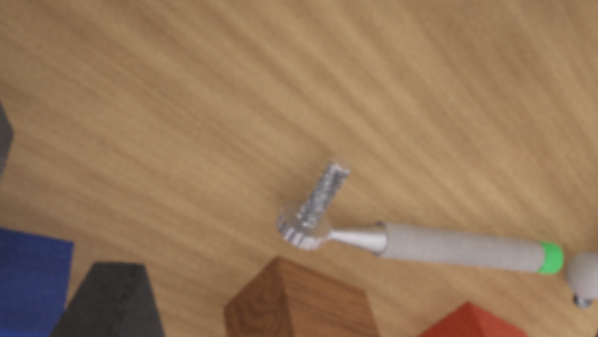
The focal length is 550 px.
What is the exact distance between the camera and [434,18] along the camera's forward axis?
199 mm

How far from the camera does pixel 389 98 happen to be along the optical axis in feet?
0.717

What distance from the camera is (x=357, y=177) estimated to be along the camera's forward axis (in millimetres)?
243

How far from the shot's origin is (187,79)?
0.649 feet

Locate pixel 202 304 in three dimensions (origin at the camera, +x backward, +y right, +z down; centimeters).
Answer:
(-27.9, -4.8, 7.0)

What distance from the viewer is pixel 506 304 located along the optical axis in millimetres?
338

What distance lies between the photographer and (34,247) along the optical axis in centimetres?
22.5

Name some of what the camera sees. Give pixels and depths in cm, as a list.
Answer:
- marker (449, 247): 26.3 cm
- bulb (589, 277): 29.7 cm
- bolt (306, 216): 23.0 cm

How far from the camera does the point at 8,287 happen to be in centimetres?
20.6

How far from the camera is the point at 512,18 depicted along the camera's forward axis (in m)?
0.205
